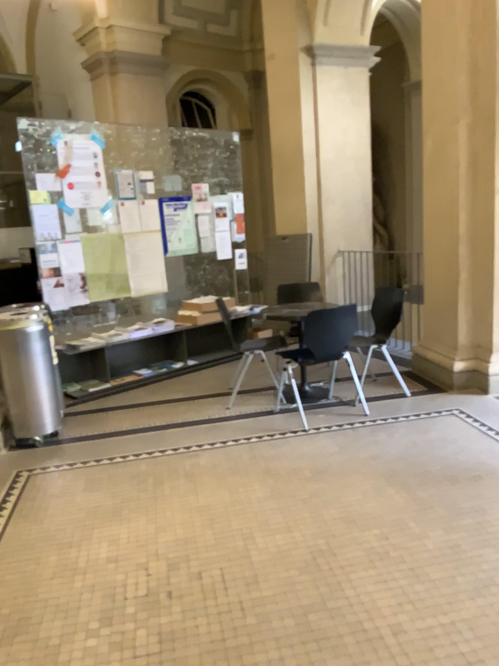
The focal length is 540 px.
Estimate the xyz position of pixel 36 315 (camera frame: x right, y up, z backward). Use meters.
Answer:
(-1.47, 0.11, -3.73)

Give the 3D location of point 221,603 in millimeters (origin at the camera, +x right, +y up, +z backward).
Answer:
(-112, -1031, -2051)

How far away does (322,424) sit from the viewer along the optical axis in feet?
12.4

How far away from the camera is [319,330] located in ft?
14.1

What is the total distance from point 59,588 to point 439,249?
354 cm

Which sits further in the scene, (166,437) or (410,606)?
(166,437)

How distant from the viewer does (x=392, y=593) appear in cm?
204

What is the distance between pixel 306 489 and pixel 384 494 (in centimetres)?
40

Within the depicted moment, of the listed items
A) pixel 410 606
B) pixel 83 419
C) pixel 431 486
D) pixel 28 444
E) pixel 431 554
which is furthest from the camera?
pixel 83 419

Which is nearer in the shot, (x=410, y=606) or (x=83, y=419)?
(x=410, y=606)

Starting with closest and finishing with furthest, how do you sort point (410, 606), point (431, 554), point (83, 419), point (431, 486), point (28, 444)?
point (410, 606) < point (431, 554) < point (431, 486) < point (28, 444) < point (83, 419)

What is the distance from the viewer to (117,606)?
6.82 feet

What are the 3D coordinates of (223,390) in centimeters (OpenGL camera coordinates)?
(-24, -52, -475)

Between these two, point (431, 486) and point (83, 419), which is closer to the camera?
point (431, 486)

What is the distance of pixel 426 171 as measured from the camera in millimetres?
4453

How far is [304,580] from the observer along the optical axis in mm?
2146

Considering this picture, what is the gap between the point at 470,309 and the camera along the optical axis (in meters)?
4.21

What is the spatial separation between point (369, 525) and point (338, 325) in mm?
2066

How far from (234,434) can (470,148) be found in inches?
107

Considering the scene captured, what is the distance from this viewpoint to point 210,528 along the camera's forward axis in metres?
2.56

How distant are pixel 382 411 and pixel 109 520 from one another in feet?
6.92

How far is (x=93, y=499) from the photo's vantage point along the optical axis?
9.59 ft

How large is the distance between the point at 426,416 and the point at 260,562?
195 centimetres
